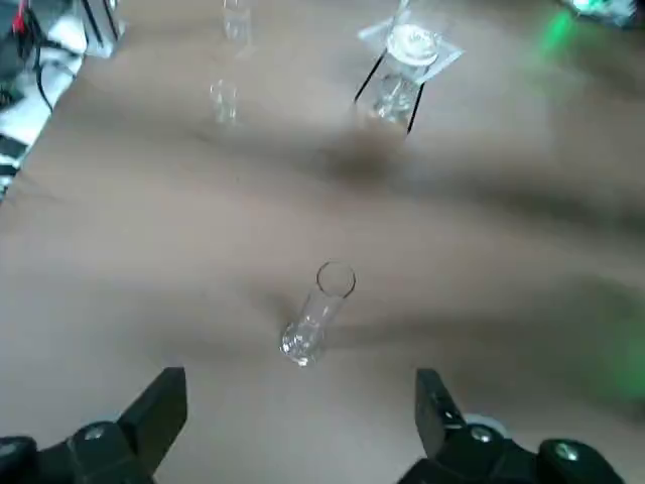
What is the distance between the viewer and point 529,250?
2.088 feet

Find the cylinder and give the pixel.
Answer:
(317, 316)

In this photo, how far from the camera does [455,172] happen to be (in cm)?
68.2

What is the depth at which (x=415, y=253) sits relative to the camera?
1.964ft

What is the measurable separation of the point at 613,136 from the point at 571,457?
92.9 cm

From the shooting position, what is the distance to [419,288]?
57.4 cm

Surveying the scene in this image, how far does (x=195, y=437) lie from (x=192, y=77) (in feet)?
1.866

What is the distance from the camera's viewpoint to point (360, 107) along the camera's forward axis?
71.1cm

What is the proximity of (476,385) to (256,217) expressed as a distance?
38.7 centimetres

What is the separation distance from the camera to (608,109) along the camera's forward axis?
2.715ft

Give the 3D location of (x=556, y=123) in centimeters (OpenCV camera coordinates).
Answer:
(46.9, -25.0, 78.2)

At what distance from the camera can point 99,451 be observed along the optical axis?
8.9 centimetres

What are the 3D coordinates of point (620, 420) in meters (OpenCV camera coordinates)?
(0.410, 0.240, 0.538)

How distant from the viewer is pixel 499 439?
0.095 m

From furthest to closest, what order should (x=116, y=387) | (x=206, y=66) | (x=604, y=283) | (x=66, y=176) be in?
(x=206, y=66)
(x=604, y=283)
(x=66, y=176)
(x=116, y=387)

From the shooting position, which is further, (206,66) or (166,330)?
(206,66)

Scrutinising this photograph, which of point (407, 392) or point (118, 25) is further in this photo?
point (118, 25)

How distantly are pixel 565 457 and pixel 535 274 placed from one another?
23.69 inches
